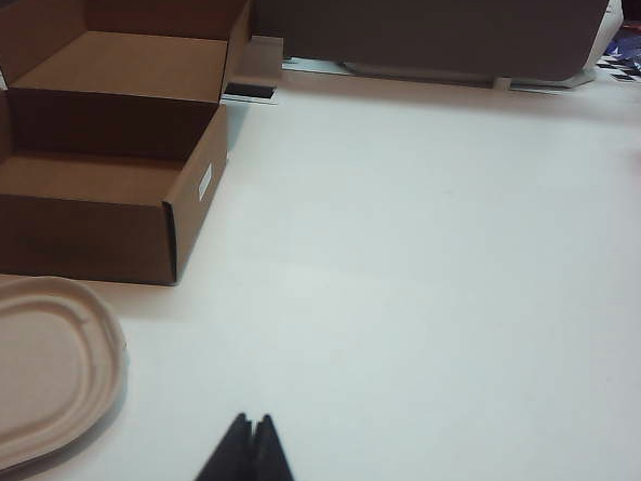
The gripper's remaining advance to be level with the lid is 12.3 centimetres.
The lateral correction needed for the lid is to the left.
